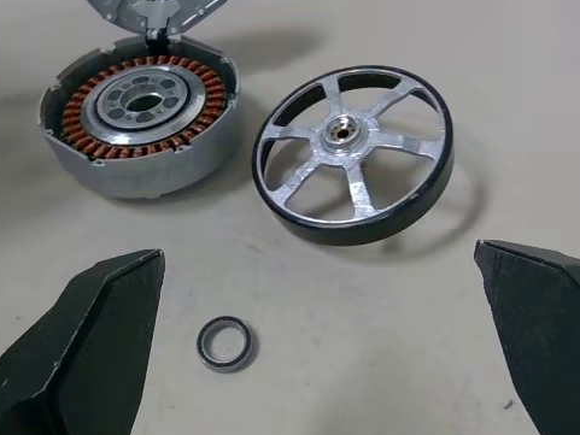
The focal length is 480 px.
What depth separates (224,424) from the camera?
147mm

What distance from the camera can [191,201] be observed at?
0.658 feet

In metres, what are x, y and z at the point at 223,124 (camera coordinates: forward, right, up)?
(0.195, -0.028, 0.039)

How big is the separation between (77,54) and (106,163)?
0.426ft

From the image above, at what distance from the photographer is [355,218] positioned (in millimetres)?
168

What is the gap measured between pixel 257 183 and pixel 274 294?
1.76 inches

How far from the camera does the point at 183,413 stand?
0.490ft

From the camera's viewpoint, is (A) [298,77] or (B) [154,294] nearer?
(B) [154,294]

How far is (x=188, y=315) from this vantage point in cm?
17.0

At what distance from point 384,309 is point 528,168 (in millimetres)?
91

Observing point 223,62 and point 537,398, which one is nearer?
point 537,398

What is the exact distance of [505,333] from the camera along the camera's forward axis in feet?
0.30

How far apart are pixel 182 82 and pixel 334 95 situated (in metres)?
0.07

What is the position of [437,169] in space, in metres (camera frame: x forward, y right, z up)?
(0.166, 0.051, 0.017)

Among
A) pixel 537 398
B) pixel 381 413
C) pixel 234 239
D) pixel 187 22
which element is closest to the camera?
pixel 537 398

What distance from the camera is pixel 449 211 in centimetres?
19.0

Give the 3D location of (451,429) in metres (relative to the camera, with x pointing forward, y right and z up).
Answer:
(0.143, 0.048, -0.063)

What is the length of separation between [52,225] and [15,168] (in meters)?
0.05

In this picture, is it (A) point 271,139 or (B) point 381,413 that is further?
(A) point 271,139

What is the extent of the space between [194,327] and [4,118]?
169 mm

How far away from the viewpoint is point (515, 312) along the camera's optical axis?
90mm

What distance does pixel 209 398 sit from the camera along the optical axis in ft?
0.50

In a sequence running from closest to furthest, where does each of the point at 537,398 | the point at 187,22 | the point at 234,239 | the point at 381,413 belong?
the point at 537,398 → the point at 381,413 → the point at 234,239 → the point at 187,22
